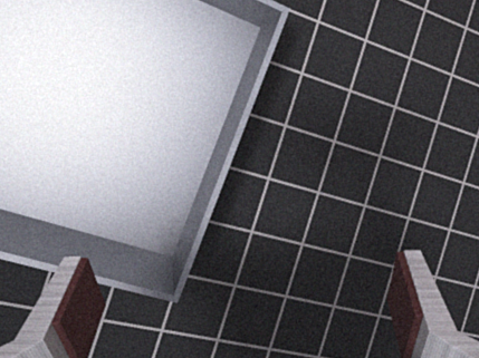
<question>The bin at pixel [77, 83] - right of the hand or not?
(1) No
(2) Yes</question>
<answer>1</answer>
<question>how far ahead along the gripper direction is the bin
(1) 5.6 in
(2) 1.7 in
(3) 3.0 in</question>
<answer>1</answer>
